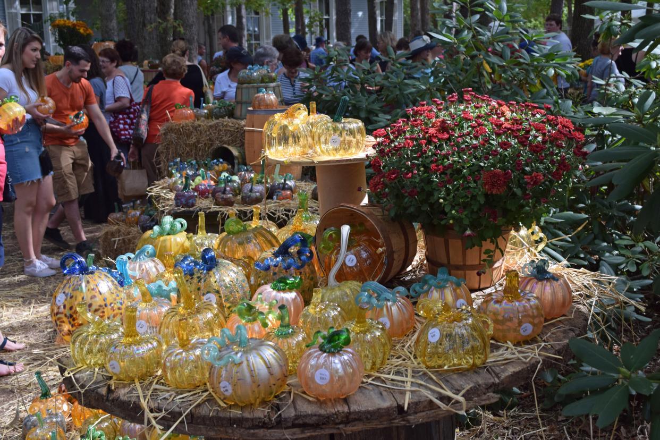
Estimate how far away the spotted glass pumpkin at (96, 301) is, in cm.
248.8
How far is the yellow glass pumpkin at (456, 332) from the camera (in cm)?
204.1
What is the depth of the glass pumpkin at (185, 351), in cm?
197.9
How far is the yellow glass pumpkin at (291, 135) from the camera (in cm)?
323.6
